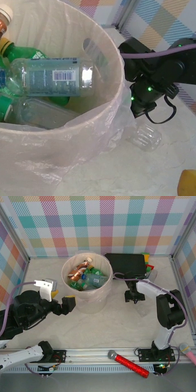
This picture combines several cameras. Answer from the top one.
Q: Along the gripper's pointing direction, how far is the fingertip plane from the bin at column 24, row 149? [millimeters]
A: Something like 85 mm.
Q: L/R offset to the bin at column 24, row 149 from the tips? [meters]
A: For the bin at column 24, row 149: 0.036 m left.
